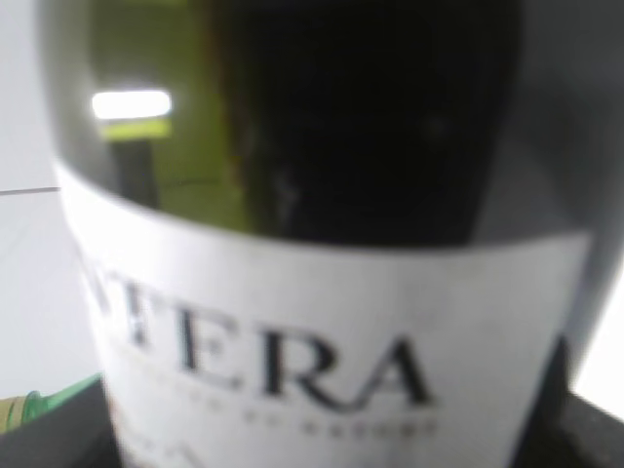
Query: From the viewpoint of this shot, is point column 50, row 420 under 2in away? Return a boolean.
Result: false
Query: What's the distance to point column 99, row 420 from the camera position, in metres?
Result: 0.073
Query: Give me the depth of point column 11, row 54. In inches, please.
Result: 13.4
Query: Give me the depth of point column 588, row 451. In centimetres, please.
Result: 6.4
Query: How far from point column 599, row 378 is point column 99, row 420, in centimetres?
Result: 13.3
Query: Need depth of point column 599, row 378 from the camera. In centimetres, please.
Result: 13.9
